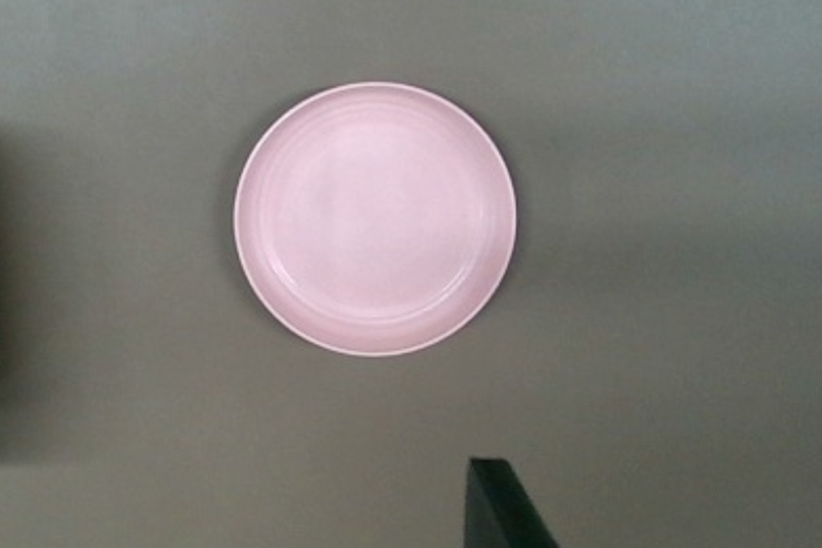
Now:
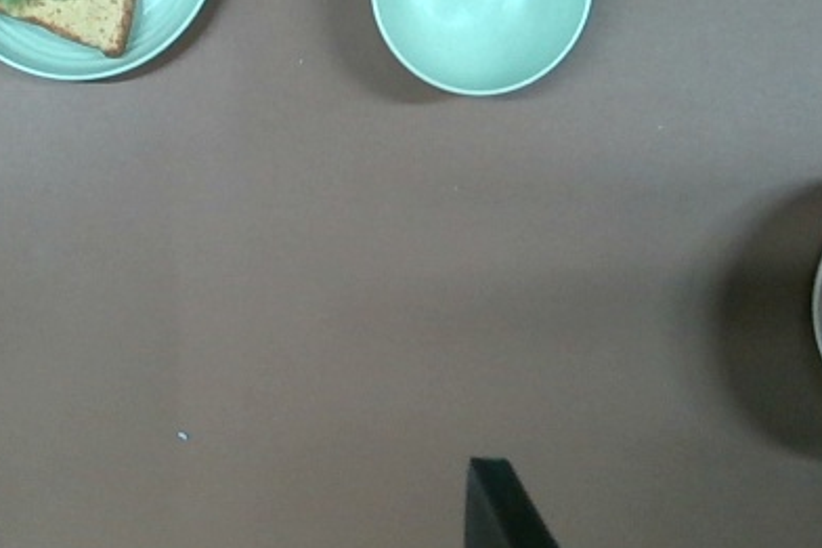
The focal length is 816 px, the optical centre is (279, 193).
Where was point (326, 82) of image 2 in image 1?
out of view
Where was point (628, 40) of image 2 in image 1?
out of view
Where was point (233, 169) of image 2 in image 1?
[407, 31]
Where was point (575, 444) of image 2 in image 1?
[728, 303]
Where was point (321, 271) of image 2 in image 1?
[490, 134]
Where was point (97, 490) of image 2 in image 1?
[263, 343]
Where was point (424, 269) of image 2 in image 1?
[591, 132]
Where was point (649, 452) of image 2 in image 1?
[799, 312]
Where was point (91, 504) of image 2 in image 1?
[257, 357]
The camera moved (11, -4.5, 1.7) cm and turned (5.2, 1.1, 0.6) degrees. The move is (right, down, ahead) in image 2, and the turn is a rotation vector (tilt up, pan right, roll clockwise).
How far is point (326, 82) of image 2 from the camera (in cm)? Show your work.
In image 1: out of view, so can't triangulate
Depth: about 55.7 cm
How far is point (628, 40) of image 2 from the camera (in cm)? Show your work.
In image 1: out of view, so can't triangulate
Depth: about 54.7 cm
